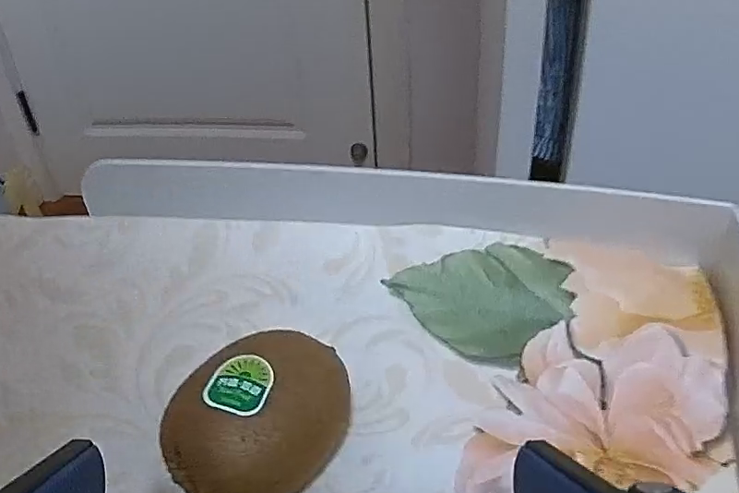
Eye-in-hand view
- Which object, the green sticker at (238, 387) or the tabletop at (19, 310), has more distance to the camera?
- The tabletop.
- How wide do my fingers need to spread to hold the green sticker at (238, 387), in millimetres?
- About 18mm.
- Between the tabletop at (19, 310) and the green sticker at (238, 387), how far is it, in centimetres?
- About 13.3cm.
